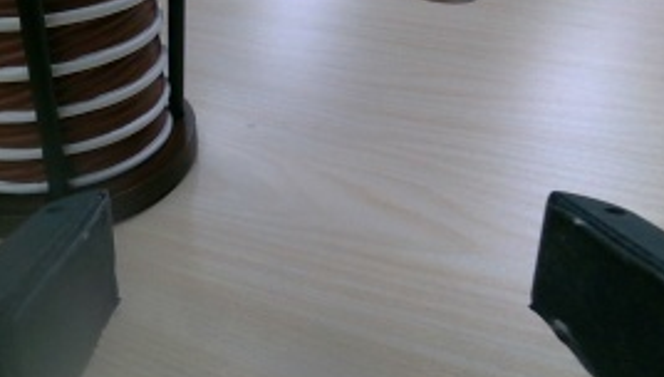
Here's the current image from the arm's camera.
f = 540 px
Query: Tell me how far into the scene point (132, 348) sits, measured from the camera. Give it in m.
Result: 0.146
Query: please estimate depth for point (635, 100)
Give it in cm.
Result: 29.0
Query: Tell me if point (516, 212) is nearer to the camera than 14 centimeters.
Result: no
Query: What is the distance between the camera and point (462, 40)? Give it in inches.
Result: 13.4
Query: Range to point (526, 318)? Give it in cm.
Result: 16.8
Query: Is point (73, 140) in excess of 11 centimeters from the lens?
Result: yes
